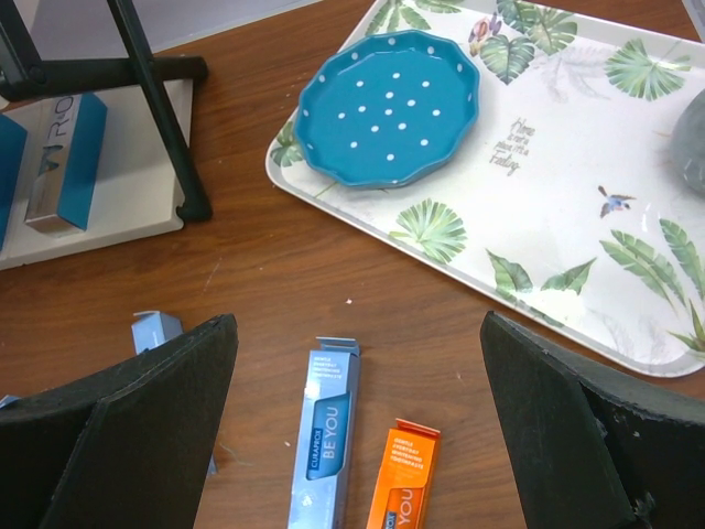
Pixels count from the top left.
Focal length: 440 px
- From the blue dotted plate at (x=388, y=99), how far is the floral-patterned tray at (x=573, y=211)?
- Around 0.220 m, point to point.
- How far into the scene is the blue dotted plate at (x=388, y=99), counting from the camera?
- 0.462 m, roughly.
- Guess how far the floral-patterned tray at (x=573, y=211) is from the lens.
- Maybe 0.384 m.
- Who's closer to the camera, the spot at pixel (x=71, y=194) or the spot at pixel (x=337, y=509)?
- the spot at pixel (x=337, y=509)
- which one closer to camera, the spot at pixel (x=197, y=335) or the spot at pixel (x=430, y=62)?
- The spot at pixel (x=197, y=335) is the nearer one.
- The spot at pixel (x=252, y=273) or the spot at pixel (x=18, y=85), farther from camera?
- The spot at pixel (x=252, y=273) is the more distant one.
- How far does the camera sit from the spot at pixel (x=290, y=76)?
- Looks like 0.532 m.
